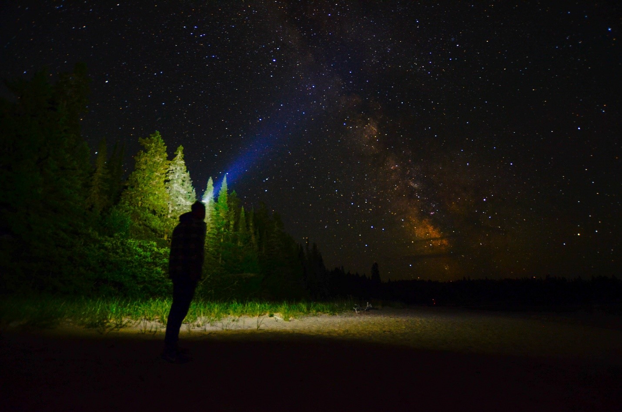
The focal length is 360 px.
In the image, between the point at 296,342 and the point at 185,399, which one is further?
the point at 296,342

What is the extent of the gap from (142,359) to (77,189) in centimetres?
2054

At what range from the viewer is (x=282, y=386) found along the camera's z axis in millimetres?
3975

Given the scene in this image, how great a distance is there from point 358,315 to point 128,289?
16199 millimetres

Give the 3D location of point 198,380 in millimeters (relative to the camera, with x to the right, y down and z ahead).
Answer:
(-1249, 1926, 4000)

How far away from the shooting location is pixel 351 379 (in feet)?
14.2

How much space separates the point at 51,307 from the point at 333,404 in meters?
8.38

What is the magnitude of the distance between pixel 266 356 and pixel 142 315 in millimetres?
5931

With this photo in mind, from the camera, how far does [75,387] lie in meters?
3.50

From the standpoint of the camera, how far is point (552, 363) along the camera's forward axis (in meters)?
5.70

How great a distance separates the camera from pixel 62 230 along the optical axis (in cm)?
2106

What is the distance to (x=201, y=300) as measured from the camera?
18.8 m

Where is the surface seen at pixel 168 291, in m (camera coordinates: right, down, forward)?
(-9.77, 5.83, 24.72)

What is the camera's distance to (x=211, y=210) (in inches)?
1357

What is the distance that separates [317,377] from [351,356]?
1.43m

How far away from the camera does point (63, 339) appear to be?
5.95 metres

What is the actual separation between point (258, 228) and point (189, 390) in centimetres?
5736

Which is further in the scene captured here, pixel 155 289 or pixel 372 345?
pixel 155 289

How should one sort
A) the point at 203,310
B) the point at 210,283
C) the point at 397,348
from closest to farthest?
the point at 397,348, the point at 203,310, the point at 210,283

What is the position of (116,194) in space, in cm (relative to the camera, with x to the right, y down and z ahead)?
(-1931, -117, 3594)

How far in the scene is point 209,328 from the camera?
29.9 feet

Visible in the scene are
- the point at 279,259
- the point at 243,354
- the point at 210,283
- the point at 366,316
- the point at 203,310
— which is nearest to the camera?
the point at 243,354

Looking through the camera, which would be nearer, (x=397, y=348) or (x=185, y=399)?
(x=185, y=399)
